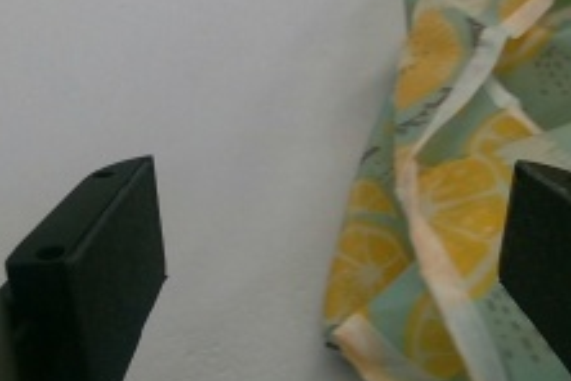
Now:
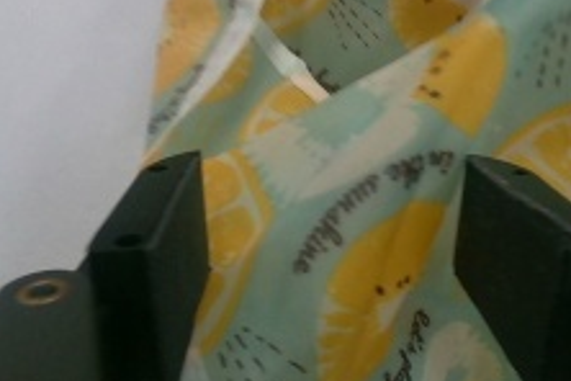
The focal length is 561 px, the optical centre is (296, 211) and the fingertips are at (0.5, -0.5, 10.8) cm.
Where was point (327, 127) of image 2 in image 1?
out of view
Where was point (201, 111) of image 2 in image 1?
[451, 123]
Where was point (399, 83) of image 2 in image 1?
out of view
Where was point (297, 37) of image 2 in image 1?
[507, 78]
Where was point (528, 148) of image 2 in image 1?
out of view
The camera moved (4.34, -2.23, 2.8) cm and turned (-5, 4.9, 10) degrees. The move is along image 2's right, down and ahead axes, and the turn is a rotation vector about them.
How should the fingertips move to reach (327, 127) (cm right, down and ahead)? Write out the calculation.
Same point in image 1: out of view, so can't triangulate
Depth by eye ≈ 11.7 cm
Right of the camera = (x - centre x) × depth / focal length = (327 - 296) × 11.7 / 561 = 0.6 cm
Down from the camera = (y - centre y) × depth / focal length = (127 - 211) × 11.7 / 561 = -1.8 cm
From the fingertips = (right, down, depth) - fingertips = (0.6, -1.8, 11.7) - (0.5, -0.5, 10.8) = (0.1, -1.3, 0.9) cm
Is that point where the fingertips would close? maybe
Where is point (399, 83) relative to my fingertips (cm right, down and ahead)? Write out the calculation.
Same point in image 1: out of view, so can't triangulate
Depth by eye ≈ 11.7 cm
Right of the camera = (x - centre x) × depth / focal length = (399 - 296) × 11.7 / 561 = 2.1 cm
Down from the camera = (y - centre y) × depth / focal length = (83 - 211) × 11.7 / 561 = -2.7 cm
From the fingertips = (right, down, depth) - fingertips = (2.1, -2.7, 11.7) - (0.5, -0.5, 10.8) = (1.6, -2.2, 0.9) cm
Is that point where the fingertips would close? no
